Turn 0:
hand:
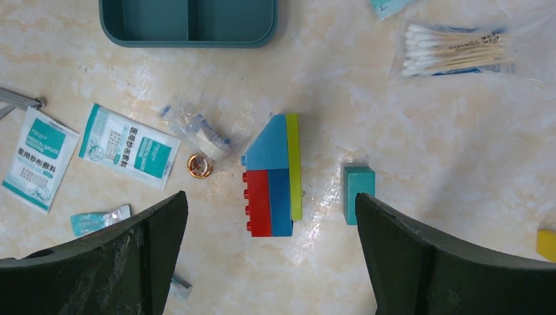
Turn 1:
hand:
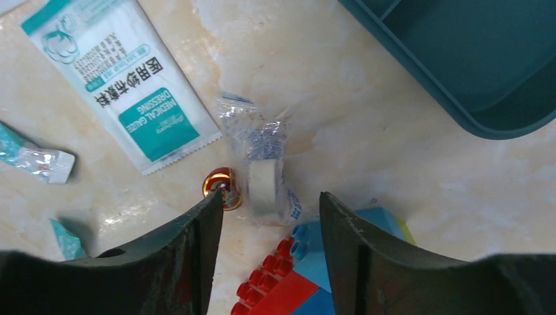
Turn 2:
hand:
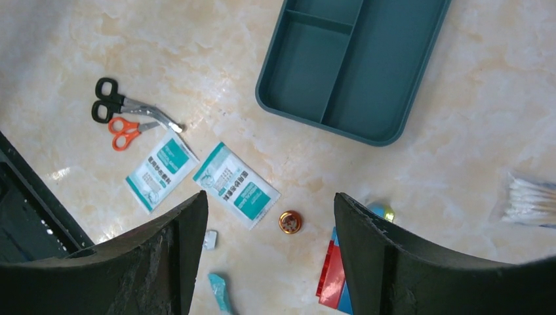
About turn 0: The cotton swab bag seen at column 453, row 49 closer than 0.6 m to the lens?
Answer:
yes
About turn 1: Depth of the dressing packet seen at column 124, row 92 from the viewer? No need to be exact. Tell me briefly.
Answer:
Maybe 0.15 m.
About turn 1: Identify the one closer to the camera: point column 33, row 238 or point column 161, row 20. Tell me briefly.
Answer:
That would be point column 161, row 20.
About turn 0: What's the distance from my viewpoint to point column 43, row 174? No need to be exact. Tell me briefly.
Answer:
0.31 m or so.
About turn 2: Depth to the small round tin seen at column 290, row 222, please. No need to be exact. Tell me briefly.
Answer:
The small round tin seen at column 290, row 222 sits about 0.32 m away.
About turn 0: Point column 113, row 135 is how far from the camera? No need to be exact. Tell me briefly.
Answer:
About 0.29 m.
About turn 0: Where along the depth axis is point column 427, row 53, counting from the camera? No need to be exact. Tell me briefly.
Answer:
Maybe 0.25 m.
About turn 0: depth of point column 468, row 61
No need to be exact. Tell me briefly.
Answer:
Maybe 0.25 m.
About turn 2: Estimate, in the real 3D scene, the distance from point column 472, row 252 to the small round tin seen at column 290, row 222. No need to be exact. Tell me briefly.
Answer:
Around 0.19 m.
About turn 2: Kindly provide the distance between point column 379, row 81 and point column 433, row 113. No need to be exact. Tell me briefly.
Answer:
Straight line: 0.06 m.
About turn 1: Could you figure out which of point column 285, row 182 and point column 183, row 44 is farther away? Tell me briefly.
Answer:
Looks like point column 285, row 182.
